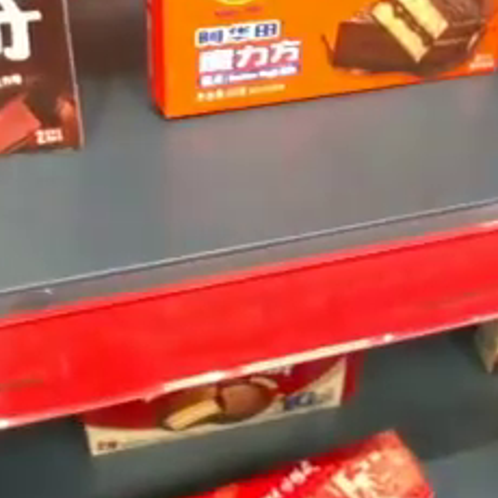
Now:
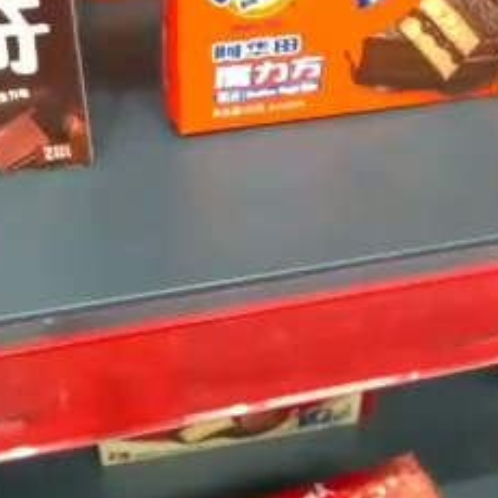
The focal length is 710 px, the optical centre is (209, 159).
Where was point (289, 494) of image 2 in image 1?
[275, 472]
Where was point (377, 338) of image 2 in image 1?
[358, 302]
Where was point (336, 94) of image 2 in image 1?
[314, 76]
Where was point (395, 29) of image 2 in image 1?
[368, 14]
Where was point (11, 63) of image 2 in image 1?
[5, 50]
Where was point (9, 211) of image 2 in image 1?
[4, 192]
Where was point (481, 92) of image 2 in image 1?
[450, 72]
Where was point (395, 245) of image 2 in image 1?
[372, 215]
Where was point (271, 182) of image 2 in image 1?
[254, 161]
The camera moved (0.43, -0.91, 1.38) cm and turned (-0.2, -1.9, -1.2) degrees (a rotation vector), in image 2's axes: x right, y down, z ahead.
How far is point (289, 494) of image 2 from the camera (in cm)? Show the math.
In image 1: (275, 472)
Lens distortion: small
Corrected for the turn = (275, 472) rotated by (0.2, 1.9, 1.2) degrees = (292, 472)
Disparity in y = 472 - 494 = -22 px
Pixels from centre = 472 - 159 = 313 px
Depth = (focal length * move down - pixels from centre * move ahead) / disparity = (710 * (-0.91) - 313 * 1.38) / (-22) = (-646.1 - 431.94) / (-22) = -1078.04 / (-22) = 49.0 cm
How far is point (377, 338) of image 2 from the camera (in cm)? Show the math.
In image 1: (358, 302)
Lens distortion: small
Corrected for the turn = (358, 302) rotated by (0.2, 1.9, 1.2) degrees = (380, 304)
Disparity in y = 304 - 338 = -34 px
Pixels from centre = 304 - 159 = 145 px
Depth = (focal length * move down - pixels from centre * move ahead) / disparity = (710 * (-0.91) - 145 * 1.38) / (-34) = (-646.1 - 200.1) / (-34) = -846.2 / (-34) = 24.9 cm
